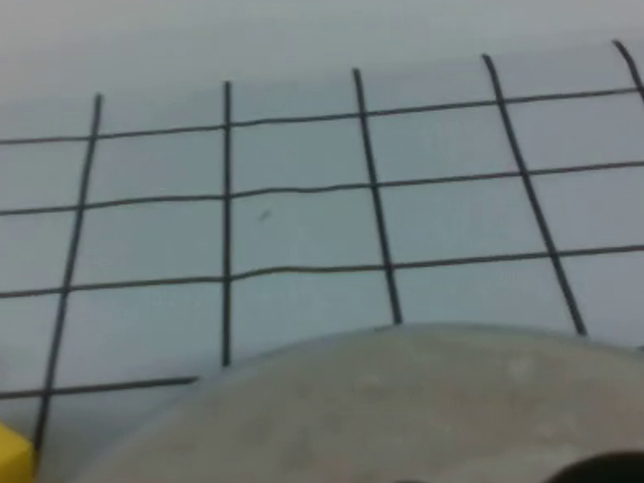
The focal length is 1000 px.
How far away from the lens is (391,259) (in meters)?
0.318

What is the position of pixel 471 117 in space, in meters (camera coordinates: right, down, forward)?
(0.056, -0.046, 0.379)

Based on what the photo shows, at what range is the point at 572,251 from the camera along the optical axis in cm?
31.9

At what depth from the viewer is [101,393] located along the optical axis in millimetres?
275

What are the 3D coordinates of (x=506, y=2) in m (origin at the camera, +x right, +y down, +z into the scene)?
(0.071, -0.092, 0.397)

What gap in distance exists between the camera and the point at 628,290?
30.3 centimetres

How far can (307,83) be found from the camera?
0.405 m

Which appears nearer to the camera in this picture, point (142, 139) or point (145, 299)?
point (145, 299)

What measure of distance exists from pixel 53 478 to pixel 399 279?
0.119 metres

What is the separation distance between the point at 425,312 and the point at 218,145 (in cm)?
11.6

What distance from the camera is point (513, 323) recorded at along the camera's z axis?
29.3cm

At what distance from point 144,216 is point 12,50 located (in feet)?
0.329

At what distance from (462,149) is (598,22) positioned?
91 mm

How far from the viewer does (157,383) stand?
0.910ft

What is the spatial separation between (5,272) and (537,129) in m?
0.194

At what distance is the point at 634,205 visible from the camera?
335 millimetres

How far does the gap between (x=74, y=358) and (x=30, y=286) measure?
39 mm

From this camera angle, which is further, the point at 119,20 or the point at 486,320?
the point at 119,20

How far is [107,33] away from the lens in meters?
0.386

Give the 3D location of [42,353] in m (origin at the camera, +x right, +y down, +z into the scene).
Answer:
(-0.082, 0.033, 0.288)
